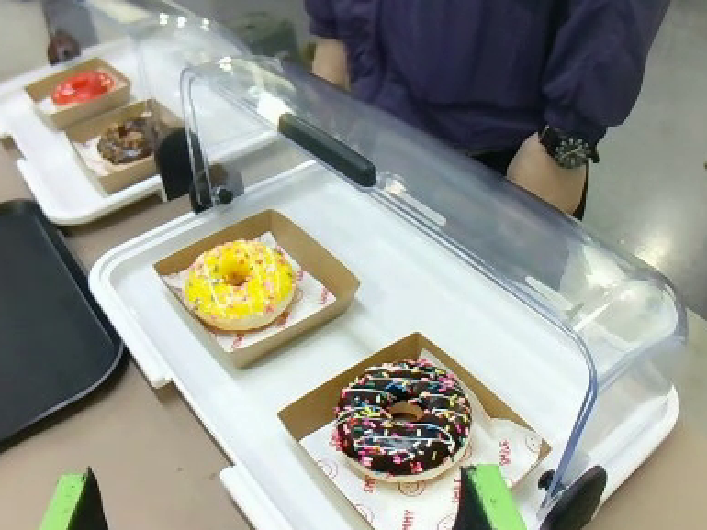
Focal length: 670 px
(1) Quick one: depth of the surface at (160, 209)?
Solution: ~69.5 centimetres
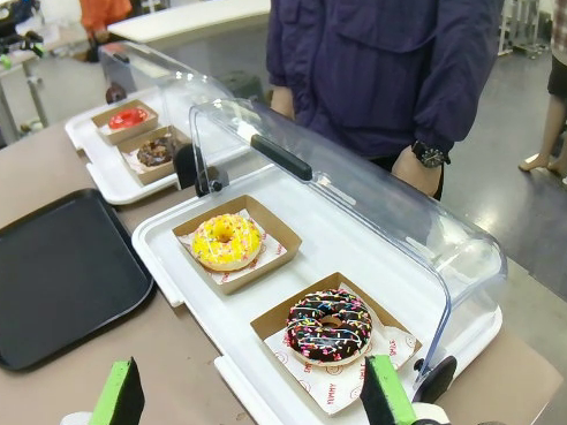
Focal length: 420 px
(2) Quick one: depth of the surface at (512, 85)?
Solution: ~314.1 centimetres
